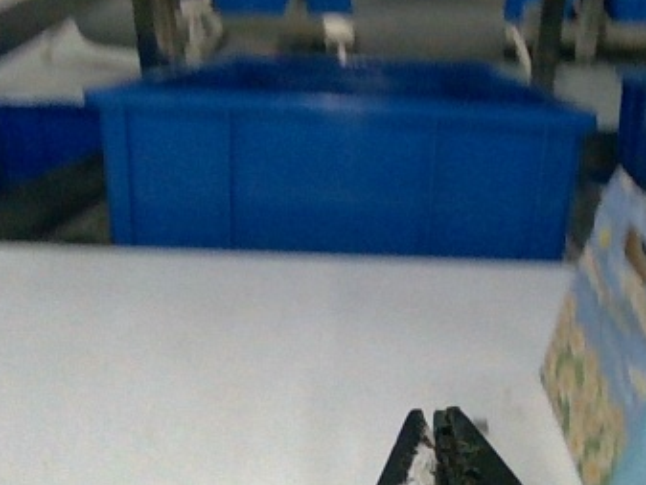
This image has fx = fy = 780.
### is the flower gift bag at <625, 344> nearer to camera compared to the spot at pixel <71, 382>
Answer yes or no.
Yes

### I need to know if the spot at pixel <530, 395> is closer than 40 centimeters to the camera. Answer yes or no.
No

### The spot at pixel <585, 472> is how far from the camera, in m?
0.434 meters

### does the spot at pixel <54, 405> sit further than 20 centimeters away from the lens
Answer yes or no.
Yes

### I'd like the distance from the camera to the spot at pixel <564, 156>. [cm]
70.3 centimeters

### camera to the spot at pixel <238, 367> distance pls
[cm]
54.8 centimeters

